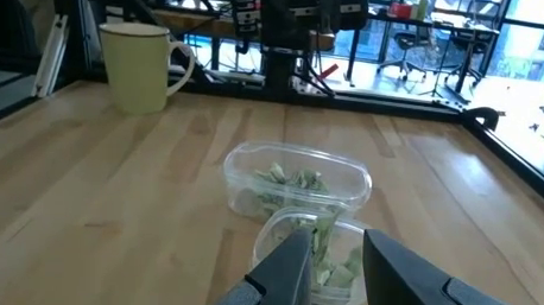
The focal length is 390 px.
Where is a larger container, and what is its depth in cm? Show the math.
Pixel: (259, 196)
Endpoints: (226, 180), (371, 180)
Apparent size = 371 - 226 = 145 px
Physical size ~ 14.1 cm
Depth = focal length * physical size / apparent size = 390 * 14.1 / 145 = 37.9 cm
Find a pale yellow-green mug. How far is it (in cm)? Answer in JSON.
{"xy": [138, 48], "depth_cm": 53.0}
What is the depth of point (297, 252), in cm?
8.9
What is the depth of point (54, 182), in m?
0.390
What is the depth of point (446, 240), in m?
0.396
